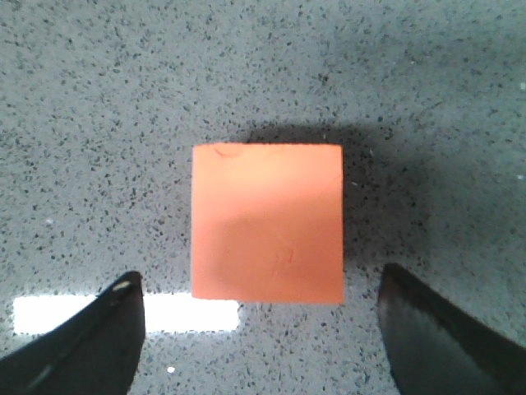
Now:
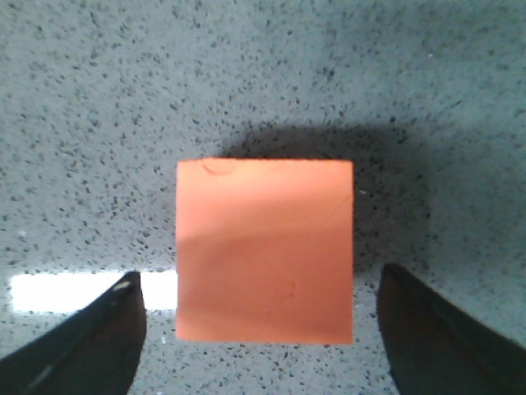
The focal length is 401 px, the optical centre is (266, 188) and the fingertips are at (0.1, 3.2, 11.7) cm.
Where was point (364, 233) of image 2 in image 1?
[356, 221]
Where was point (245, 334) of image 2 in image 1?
[250, 293]
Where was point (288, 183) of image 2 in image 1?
[285, 161]
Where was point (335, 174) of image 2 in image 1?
[327, 156]
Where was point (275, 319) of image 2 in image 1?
[276, 281]
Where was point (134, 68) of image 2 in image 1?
[152, 75]
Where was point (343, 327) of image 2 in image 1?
[333, 287]
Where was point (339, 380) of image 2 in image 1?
[335, 357]
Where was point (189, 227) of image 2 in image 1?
[202, 203]
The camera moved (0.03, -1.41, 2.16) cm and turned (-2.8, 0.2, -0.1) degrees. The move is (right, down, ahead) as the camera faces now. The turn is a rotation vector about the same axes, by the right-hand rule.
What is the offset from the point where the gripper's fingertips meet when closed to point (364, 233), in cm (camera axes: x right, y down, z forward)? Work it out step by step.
In image 1: (356, 221)
Lens distortion: small
With the camera's turn undone = (356, 221) rotated by (2.8, -0.2, 0.1) degrees = (354, 201)
Shift in y = 201 − 233 = -32 px
Pixels from centre = 201 − 188 = 13 px
Depth = (focal length × move down − pixels from centre × move ahead) ÷ shift = (401 × (-1.41) − 13 × 2.16) ÷ (-32) = (-565.41 − 28.08) ÷ (-32) = -593.49 ÷ (-32) = 18.5 cm
Right of the camera = (x − centre x) × depth ÷ focal length = (364 − 266) × 18.5 ÷ 401 = 4.5 cm
Down from the camera = (y − centre y) × depth ÷ focal length = (233 − 188) × 18.5 ÷ 401 = 2.1 cm
Offset = (right, down, depth) − fingertips = (4.5, 2.1, 18.5) − (0.1, 3.2, 11.7) = (4.4, -1.1, 6.8) cm
If I closed now, would that point be between the fingertips? no
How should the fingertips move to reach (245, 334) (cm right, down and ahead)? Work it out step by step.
In image 1: (250, 293)
Lens distortion: small
With the camera's turn undone = (250, 293) rotated by (2.8, -0.2, 0.1) degrees = (249, 272)
Shift in y = 272 − 334 = -62 px
Pixels from centre = 272 − 188 = 84 px
Depth = (focal length × move down − pixels from centre × move ahead) ÷ shift = (401 × (-1.41) − 84 × 2.16) ÷ (-62) = (-565.41 − 181.44) ÷ (-62) = -746.85 ÷ (-62) = 12.0 cm
Right of the camera = (x − centre x) × depth ÷ focal length = (245 − 266) × 12.0 ÷ 401 = -0.6 cm
Down from the camera = (y − centre y) × depth ÷ focal length = (334 − 188) × 12.0 ÷ 401 = 4.4 cm
Offset = (right, down, depth) − fingertips = (-0.6, 4.4, 12.0) − (0.1, 3.2, 11.7) = (-0.7, 1.2, 0.3) cm
If I closed now, would that point be between the fingertips? maybe
